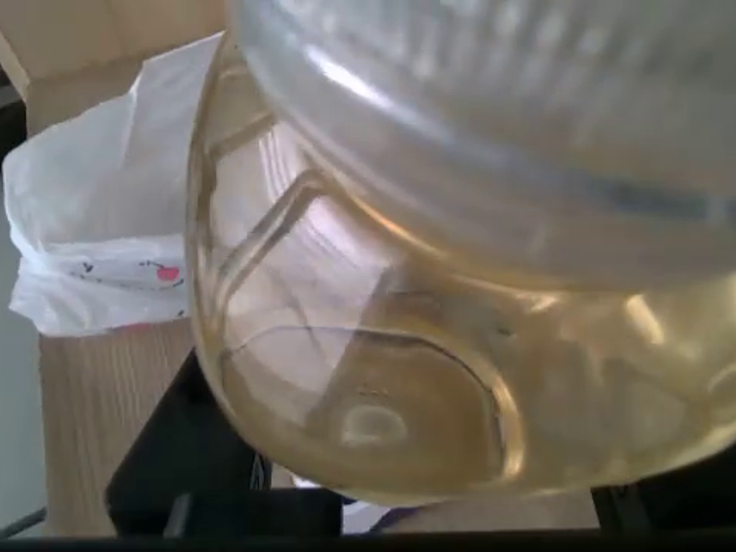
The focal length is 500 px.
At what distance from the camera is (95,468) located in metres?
0.293

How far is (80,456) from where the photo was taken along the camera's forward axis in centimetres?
29.7

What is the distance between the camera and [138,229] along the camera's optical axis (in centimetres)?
39.1

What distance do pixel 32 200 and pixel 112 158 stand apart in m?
0.066

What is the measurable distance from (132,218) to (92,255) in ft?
0.284

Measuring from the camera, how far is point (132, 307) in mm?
341

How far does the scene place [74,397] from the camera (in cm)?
32.1

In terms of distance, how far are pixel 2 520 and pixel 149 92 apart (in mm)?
992

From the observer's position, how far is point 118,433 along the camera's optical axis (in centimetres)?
30.6

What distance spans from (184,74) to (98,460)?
0.911ft

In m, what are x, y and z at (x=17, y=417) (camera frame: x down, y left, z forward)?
(0.310, 0.764, 1.085)

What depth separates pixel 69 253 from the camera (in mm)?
316

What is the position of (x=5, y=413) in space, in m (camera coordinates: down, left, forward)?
(0.302, 0.797, 1.093)

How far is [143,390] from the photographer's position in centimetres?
32.4

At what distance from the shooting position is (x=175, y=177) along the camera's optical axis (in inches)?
16.56

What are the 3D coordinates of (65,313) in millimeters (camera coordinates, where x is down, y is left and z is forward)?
(25, 205, 337)
